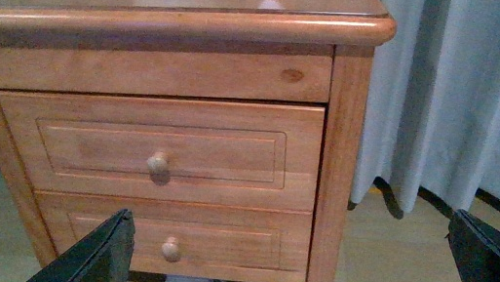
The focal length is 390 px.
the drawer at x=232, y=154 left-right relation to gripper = left
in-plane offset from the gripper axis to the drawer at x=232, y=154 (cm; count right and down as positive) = -3.8, 17.2
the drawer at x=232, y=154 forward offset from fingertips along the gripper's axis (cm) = 30.2
